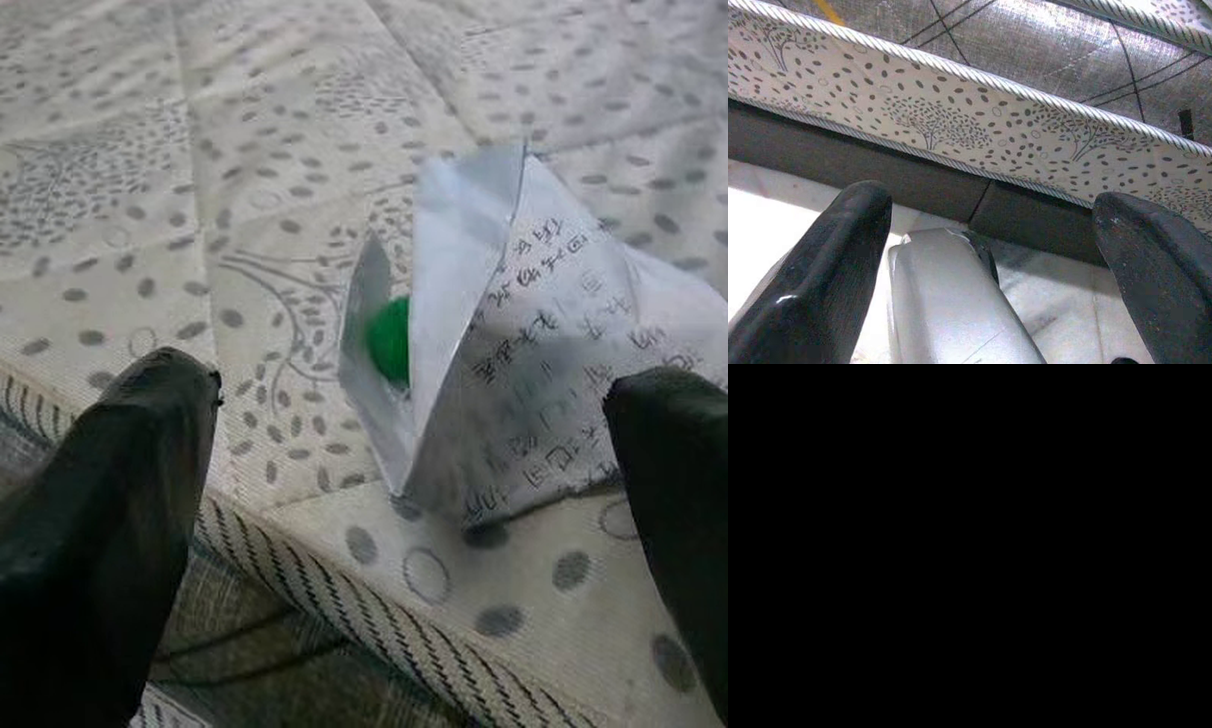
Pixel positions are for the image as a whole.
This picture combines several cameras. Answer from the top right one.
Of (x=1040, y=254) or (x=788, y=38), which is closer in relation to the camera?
(x=788, y=38)

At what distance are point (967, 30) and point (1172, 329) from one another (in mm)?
214

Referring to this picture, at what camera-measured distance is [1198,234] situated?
0.218 feet

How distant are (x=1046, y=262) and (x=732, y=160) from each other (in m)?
0.585

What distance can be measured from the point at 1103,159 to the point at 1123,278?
228 millimetres

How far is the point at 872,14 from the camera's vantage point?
0.756 feet

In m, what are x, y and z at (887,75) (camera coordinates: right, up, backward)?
(-0.068, 0.089, -0.264)

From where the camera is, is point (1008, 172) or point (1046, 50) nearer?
point (1046, 50)

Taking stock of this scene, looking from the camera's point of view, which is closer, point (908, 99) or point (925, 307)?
point (925, 307)

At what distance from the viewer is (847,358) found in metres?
0.072

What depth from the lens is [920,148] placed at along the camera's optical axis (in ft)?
1.177

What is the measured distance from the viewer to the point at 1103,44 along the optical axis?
217 millimetres

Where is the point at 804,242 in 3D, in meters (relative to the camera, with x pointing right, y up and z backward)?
(-0.033, -0.012, -0.064)

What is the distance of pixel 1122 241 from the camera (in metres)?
0.084

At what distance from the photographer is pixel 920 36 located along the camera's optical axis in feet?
0.767

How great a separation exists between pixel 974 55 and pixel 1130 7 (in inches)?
4.32

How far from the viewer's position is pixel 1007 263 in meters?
0.567

